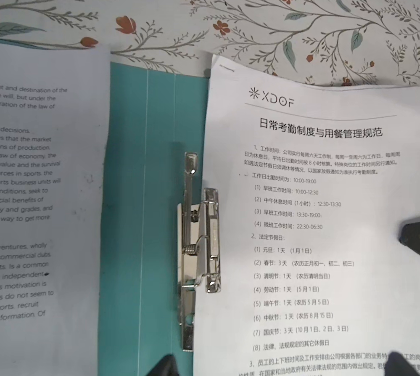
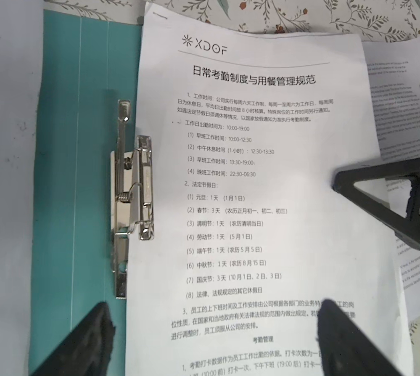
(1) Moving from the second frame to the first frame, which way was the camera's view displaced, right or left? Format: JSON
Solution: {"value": "left"}
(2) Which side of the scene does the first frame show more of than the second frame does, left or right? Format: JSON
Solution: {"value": "left"}
